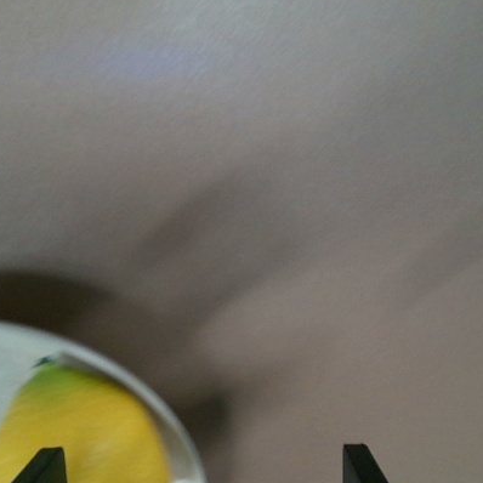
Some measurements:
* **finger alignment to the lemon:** 1.8 in left, 0.6 in up.
